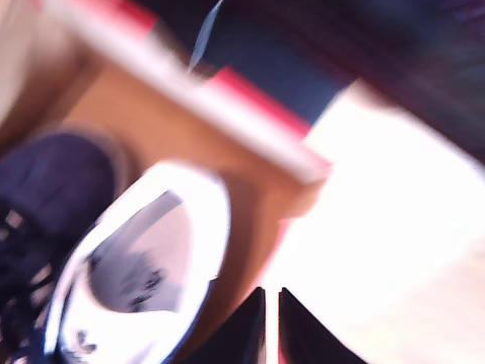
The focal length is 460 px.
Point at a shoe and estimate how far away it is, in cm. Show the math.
Position in the image: (134, 283)
Endpoints: (66, 262), (179, 346)
Size in pixels = √((179 - 66)² + (346 - 262)²) = 141 px
True size ≈ 8.1 cm
Depth = focal length × true size / size in pixels = 460 × 8.1 / 141 = 26.4 cm
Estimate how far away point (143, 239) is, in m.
0.277
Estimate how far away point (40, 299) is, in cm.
26.5
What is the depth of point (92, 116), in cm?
35.5
